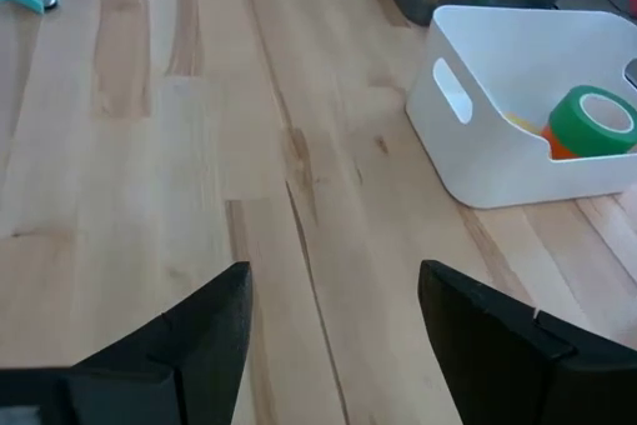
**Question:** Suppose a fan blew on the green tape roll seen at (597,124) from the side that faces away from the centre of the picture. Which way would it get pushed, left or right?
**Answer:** left

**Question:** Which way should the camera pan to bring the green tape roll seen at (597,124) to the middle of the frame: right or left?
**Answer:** right

